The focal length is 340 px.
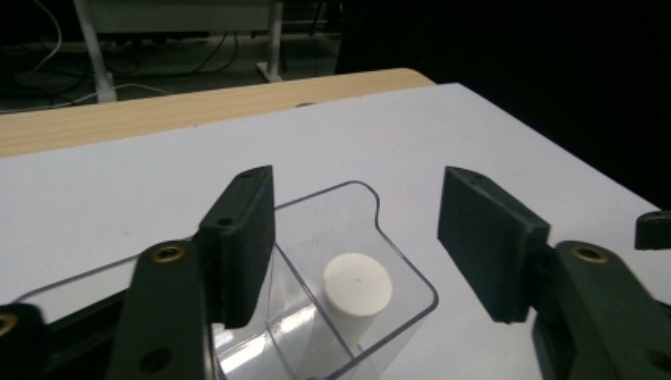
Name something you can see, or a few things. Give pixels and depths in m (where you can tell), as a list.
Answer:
- clear plastic compartment box [396,274]
- white cylinder [358,287]: 0.134 m

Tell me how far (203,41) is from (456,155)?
198.0 centimetres

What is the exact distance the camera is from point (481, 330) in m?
0.228

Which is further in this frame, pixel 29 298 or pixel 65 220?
pixel 65 220

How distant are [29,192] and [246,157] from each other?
15.6 cm

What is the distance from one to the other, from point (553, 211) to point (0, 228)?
1.456ft

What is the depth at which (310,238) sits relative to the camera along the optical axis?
156 millimetres

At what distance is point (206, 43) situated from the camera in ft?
6.402

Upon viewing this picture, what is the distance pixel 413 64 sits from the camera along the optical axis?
109.4cm

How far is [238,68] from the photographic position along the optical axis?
1.808 meters

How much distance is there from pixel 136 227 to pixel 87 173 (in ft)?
0.237

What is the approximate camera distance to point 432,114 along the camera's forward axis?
435mm

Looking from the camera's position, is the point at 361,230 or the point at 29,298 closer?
the point at 29,298

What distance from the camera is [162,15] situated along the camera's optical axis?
137.1cm

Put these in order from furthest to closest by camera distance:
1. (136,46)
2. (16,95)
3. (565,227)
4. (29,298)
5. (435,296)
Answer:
1. (136,46)
2. (16,95)
3. (565,227)
4. (435,296)
5. (29,298)

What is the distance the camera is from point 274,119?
36.3 centimetres

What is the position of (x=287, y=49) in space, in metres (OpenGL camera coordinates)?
(-0.296, 0.857, -2.092)

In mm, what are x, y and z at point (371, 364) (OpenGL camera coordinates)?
(13, -66, -130)
